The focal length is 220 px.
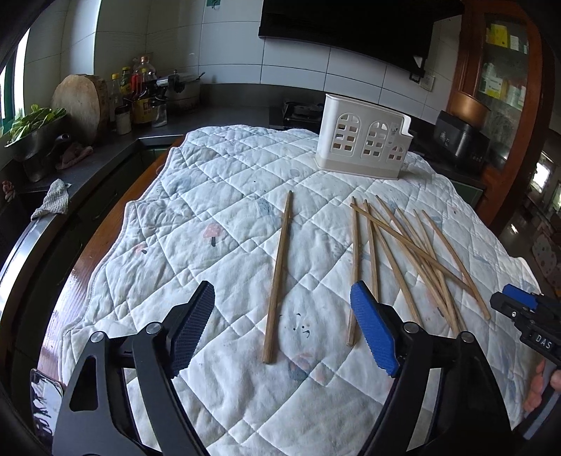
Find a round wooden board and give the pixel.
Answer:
(82, 105)

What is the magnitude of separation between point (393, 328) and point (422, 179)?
0.530 m

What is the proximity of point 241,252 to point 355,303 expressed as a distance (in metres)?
0.148

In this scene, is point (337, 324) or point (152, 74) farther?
point (152, 74)

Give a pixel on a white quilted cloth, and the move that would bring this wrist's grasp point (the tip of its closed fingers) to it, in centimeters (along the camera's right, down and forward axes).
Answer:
[217, 225], offset (-7.9, -3.7, 12.5)

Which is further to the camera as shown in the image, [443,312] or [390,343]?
[443,312]

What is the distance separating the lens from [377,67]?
0.845m

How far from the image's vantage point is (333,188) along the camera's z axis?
1.144 feet

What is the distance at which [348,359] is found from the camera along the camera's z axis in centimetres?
14.9

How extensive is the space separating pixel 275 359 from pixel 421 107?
146.1 cm

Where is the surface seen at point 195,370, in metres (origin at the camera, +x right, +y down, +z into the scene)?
(-0.067, 0.109, 0.128)

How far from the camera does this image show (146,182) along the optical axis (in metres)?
0.328

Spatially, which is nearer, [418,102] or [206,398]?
[206,398]

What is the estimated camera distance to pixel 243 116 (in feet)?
2.506

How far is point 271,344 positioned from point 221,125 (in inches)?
27.35

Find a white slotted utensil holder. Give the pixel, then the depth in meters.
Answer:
(365, 139), 0.359 meters

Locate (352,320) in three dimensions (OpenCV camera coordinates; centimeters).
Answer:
(6.1, 8.2, 17.1)

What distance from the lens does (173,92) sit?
67.4cm

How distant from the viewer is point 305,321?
17.3cm

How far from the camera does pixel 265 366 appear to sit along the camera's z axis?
0.140m
